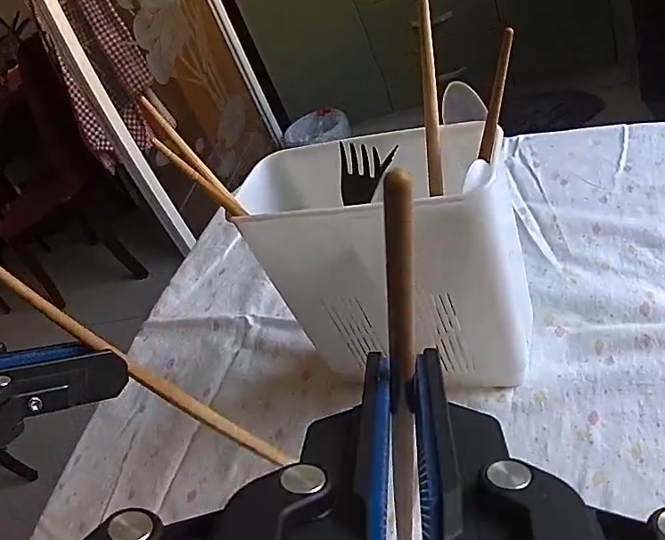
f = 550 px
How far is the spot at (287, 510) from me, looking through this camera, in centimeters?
The spot at (287, 510) sits about 8 cm away.
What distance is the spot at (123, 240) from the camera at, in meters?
It's roughly 2.30 m from the lens.
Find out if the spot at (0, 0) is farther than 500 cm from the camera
no
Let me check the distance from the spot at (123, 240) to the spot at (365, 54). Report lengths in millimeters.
Around 1294 mm, point to point.
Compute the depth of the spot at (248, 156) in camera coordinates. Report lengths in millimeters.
1819 mm, roughly.
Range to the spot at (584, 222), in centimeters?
That's 40 cm.
